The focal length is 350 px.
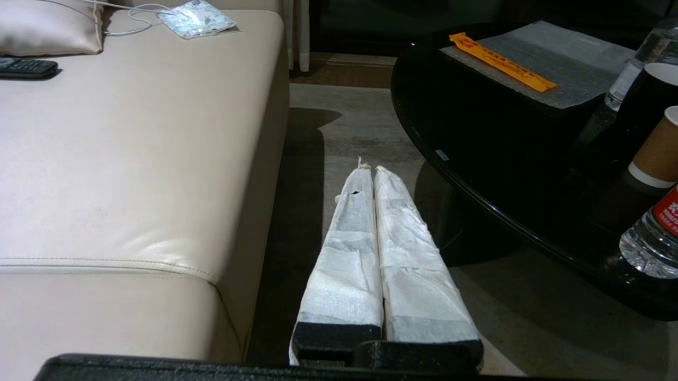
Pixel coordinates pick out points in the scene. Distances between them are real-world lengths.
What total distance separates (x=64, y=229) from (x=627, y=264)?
2.133 feet

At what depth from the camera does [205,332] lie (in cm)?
33.4

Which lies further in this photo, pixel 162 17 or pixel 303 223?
pixel 303 223

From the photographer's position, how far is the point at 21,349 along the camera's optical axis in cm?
29.5

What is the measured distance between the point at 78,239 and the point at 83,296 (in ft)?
0.26

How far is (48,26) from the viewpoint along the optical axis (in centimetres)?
62.5

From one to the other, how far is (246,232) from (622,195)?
54.3 cm

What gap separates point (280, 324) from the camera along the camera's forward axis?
764 mm

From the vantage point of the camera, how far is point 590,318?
81.9 centimetres

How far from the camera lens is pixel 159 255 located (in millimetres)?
374

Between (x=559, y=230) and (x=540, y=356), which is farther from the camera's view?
(x=540, y=356)

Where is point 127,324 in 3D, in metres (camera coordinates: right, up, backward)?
(-0.198, -0.120, -0.318)

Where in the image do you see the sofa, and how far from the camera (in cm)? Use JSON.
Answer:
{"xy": [133, 159], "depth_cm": 47.2}

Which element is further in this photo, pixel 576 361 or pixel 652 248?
pixel 576 361

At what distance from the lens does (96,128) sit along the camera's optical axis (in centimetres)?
51.0

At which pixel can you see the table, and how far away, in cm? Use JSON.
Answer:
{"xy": [476, 143], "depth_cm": 55.0}

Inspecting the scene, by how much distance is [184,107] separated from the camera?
564mm

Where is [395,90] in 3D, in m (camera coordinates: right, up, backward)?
(0.107, 0.202, -0.653)

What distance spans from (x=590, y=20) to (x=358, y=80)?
1.16 metres
